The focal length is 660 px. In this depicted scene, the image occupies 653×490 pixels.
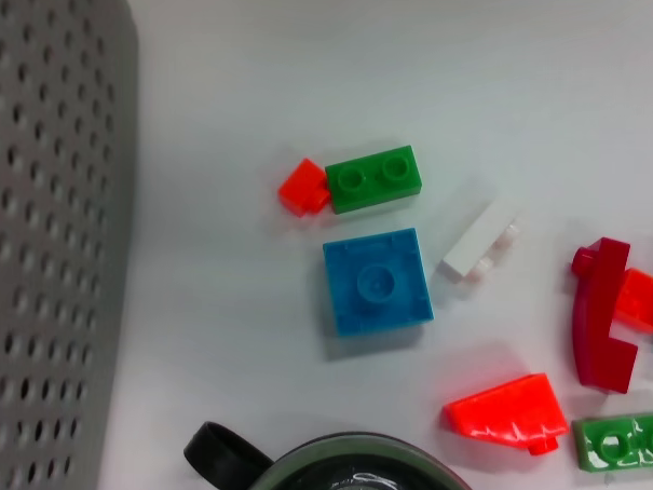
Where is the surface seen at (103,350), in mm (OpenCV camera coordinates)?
(-69, 33, 204)

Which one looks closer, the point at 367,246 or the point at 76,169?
the point at 76,169

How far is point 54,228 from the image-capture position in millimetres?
170

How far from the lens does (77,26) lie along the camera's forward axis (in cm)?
18.7

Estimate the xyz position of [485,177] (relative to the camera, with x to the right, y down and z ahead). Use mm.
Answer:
(57, -24, 239)

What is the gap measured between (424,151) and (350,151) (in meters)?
0.027

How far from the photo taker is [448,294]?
0.230 metres

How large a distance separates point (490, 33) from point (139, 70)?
5.29 inches

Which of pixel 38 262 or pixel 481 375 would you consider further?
pixel 481 375

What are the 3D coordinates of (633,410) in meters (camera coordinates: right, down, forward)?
(0.101, 0.055, 0.219)

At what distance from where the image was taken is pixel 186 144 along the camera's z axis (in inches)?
9.74

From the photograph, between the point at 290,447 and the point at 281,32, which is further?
the point at 281,32

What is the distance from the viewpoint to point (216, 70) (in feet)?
0.833

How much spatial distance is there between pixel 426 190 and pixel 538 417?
0.280ft

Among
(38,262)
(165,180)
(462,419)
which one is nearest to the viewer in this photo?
(38,262)

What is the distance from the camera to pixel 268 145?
0.246m

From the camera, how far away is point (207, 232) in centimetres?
23.9

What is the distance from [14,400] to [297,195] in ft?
0.363

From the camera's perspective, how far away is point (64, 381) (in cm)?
18.0

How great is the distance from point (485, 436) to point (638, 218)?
0.095m

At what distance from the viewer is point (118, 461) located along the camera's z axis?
0.729 ft

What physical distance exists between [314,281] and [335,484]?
0.070 metres

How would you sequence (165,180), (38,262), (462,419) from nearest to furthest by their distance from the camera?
(38,262), (462,419), (165,180)
